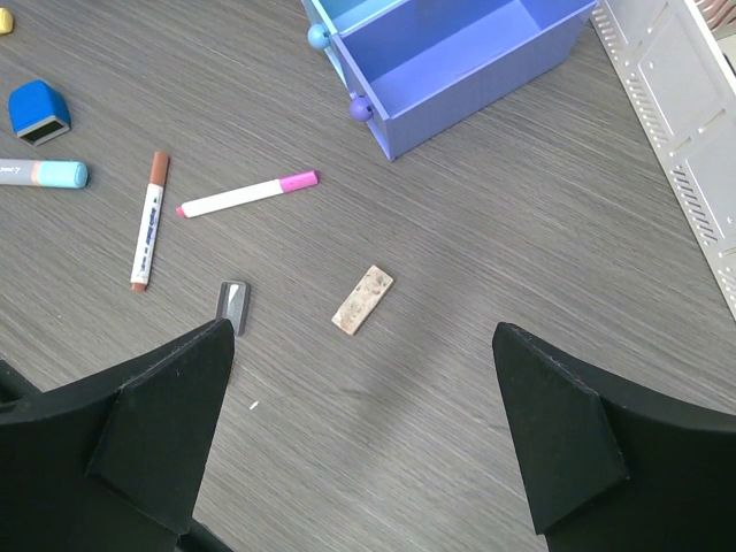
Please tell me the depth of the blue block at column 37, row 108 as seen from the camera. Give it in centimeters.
That's 40.3 centimeters.
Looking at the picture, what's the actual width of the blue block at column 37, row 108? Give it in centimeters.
Maybe 4.9 centimeters.
